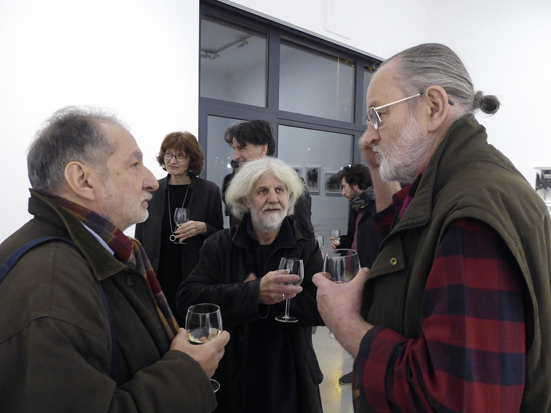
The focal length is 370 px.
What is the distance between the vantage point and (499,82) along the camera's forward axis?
17.4 feet

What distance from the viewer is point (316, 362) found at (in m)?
1.91

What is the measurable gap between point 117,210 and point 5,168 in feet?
7.15

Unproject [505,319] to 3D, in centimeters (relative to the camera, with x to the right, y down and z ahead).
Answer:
(48, 24, 78)

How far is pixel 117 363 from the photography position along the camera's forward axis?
100cm

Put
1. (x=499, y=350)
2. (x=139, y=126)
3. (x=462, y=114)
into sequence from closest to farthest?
(x=499, y=350)
(x=462, y=114)
(x=139, y=126)

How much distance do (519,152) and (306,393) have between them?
5.06 metres

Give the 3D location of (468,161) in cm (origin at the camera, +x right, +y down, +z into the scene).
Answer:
(50, -12, 96)

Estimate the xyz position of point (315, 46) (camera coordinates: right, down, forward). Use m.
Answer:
(0.56, -2.24, 5.20)

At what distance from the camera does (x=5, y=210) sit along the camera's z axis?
111 inches

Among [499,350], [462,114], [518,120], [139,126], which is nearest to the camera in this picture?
[499,350]

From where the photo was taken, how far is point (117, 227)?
1.23 m

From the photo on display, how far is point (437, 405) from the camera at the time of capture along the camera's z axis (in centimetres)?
80

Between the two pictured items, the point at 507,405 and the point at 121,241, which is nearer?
the point at 507,405

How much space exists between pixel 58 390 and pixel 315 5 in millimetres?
5080

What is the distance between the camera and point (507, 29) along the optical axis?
205 inches

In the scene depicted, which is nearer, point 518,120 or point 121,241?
point 121,241

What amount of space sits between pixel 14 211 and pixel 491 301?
3242 mm

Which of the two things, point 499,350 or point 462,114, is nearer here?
point 499,350

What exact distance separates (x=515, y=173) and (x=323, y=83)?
487 cm

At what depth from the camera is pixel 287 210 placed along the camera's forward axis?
6.91ft

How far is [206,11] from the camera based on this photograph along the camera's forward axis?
4.00 meters

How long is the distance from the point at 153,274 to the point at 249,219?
797 mm
